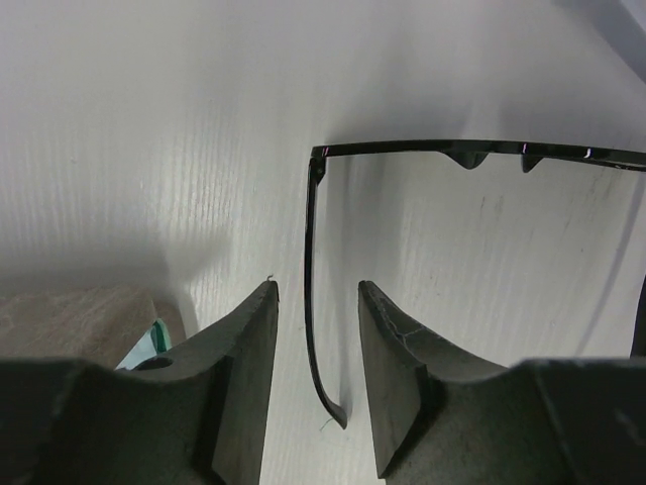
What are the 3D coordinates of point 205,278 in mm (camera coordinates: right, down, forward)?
(-58, 17, 195)

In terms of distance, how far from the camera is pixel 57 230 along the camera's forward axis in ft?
0.630

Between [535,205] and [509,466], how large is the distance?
164mm

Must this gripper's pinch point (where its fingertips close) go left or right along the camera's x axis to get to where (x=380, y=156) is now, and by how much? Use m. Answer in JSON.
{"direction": "right", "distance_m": 0.027}

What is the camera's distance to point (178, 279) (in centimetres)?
19.6

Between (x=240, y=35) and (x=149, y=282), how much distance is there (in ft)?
0.405

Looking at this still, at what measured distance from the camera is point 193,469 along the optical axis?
62 millimetres

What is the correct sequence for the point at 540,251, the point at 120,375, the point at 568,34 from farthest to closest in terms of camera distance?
1. the point at 540,251
2. the point at 568,34
3. the point at 120,375

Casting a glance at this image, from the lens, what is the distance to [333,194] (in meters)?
0.181

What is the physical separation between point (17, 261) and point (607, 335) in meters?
0.299

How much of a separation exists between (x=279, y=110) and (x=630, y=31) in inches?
5.71

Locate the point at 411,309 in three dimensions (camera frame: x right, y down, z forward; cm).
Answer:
(4.4, 3.3, 19.5)

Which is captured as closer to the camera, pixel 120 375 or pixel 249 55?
pixel 120 375

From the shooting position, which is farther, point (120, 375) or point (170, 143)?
point (170, 143)

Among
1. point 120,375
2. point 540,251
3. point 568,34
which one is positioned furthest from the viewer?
point 540,251

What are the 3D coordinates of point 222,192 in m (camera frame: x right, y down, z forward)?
(-0.047, -0.024, 0.183)

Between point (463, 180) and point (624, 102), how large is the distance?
2.82 inches

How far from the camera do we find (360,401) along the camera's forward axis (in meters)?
0.212

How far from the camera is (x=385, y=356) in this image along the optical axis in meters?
0.090

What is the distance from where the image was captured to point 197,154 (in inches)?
7.02

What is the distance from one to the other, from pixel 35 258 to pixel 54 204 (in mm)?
31

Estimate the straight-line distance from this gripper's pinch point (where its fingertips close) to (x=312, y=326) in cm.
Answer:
5.7

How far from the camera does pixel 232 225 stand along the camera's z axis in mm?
187

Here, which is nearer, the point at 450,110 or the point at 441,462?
the point at 441,462

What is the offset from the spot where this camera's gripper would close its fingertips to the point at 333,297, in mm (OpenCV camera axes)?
(7, 10, 46)

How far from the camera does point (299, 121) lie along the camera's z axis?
0.566 feet

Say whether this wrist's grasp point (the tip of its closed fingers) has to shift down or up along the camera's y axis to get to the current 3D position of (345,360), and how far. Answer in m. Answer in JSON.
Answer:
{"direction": "down", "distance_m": 0.044}
